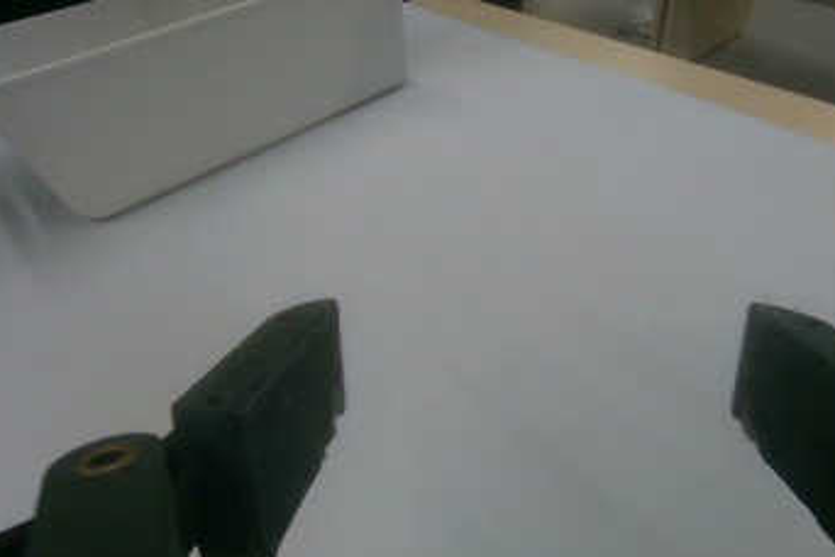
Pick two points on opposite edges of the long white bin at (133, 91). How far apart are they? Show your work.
Real size ≈ 25.8 cm
Edge pixels: (6, 134), (401, 26)
Apparent size = √((401 - 6)² + (134 - 26)²) = 409 px
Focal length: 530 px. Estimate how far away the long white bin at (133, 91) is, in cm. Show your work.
Depth = focal length × real size / apparent size = 530 × 25.8 / 409 = 33.4 cm
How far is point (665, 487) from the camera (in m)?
0.20
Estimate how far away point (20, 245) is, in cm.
32.9
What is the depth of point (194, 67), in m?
0.32
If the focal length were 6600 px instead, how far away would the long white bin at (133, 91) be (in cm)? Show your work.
Depth = focal length × real size / apparent size = 6600 × 25.8 / 409 = 416.3 cm
